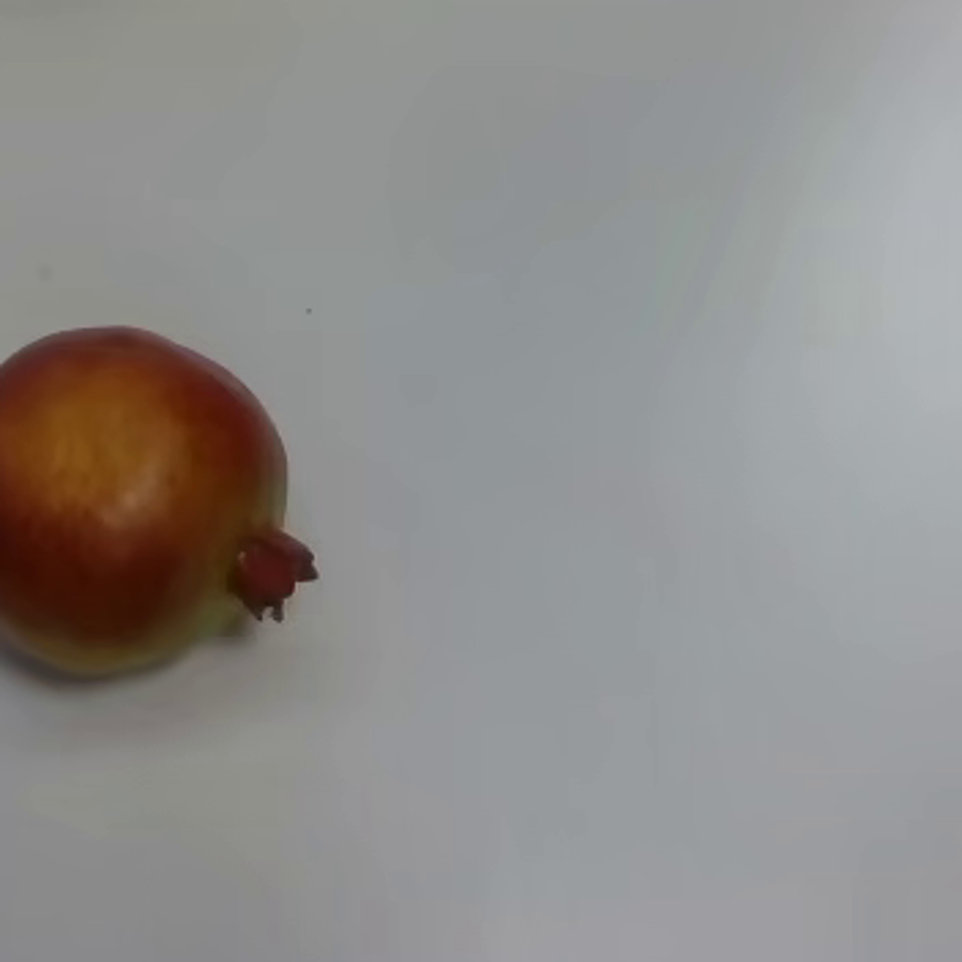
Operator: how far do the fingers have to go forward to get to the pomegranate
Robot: 7.9 inches.
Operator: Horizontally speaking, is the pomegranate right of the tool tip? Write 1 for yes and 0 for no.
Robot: 0
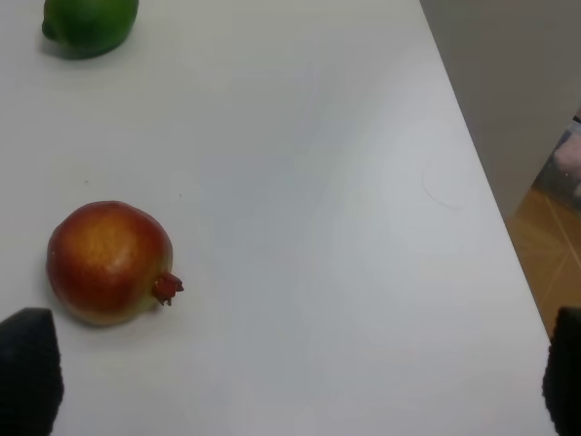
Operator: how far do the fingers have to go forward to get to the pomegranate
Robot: 7.9 inches.
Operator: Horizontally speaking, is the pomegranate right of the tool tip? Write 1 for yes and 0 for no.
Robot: 0
